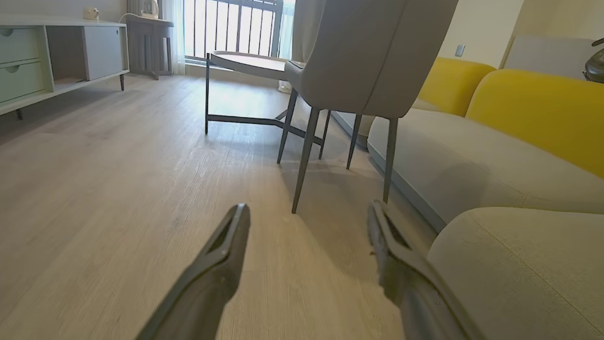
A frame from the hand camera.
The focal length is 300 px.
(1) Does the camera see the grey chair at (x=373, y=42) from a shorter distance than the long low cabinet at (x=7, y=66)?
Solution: Yes
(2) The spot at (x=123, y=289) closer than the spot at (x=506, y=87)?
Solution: Yes
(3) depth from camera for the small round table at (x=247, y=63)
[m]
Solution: About 1.47 m
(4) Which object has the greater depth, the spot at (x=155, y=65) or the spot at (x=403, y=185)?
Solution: The spot at (x=155, y=65)
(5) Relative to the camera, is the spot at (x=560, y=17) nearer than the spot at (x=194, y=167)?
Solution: No
